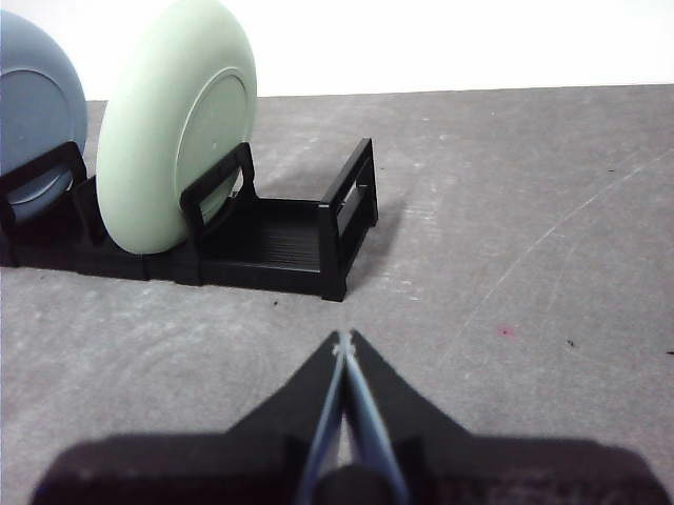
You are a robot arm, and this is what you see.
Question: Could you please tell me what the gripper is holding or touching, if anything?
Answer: Nothing at all.

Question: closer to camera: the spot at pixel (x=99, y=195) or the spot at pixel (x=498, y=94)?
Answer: The spot at pixel (x=99, y=195).

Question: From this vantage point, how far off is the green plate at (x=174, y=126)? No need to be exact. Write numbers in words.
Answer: Thirty centimetres.

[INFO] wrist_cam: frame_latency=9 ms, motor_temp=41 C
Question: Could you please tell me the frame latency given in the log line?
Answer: The frame latency is 9 ms.

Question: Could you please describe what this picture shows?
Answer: A blue plate and a pale green plate stand in a black rack on a scuffed grey surface, with a gripper's dark jaws in the foreground.

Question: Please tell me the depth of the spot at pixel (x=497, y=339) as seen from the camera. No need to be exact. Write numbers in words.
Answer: Thirty centimetres.

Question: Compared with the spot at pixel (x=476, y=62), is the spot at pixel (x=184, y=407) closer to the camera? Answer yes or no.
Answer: Yes.

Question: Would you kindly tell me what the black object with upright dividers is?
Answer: It is a rack for holding plates upright.

